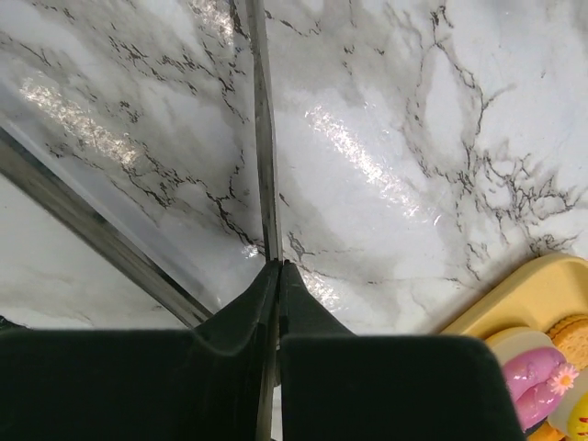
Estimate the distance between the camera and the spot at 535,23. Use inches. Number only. 6.3
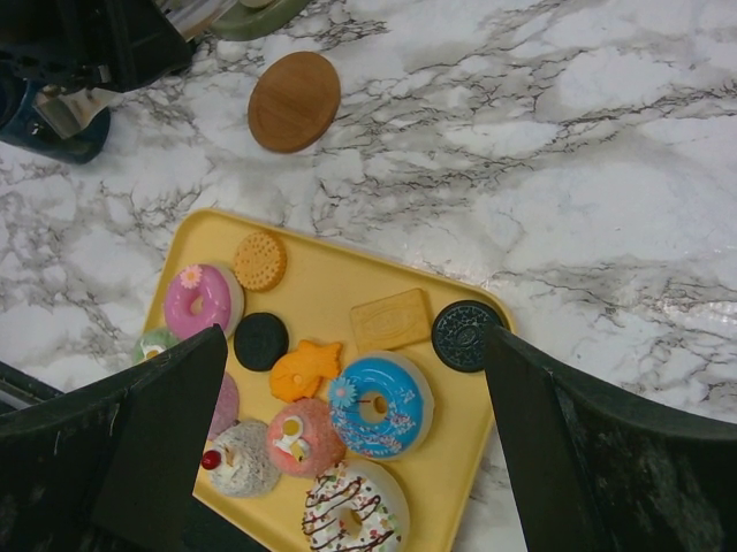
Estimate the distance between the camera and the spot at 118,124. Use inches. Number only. 19.1
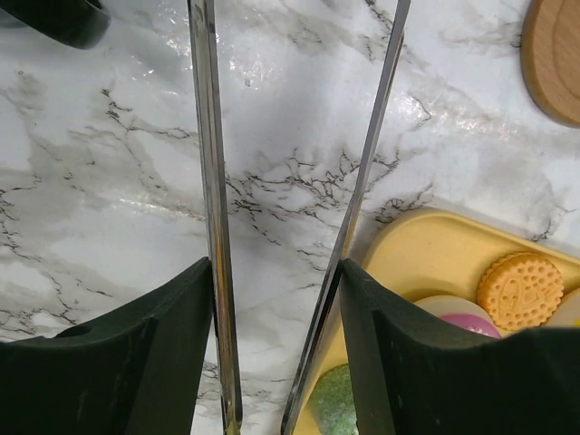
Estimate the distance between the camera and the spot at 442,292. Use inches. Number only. 8.2
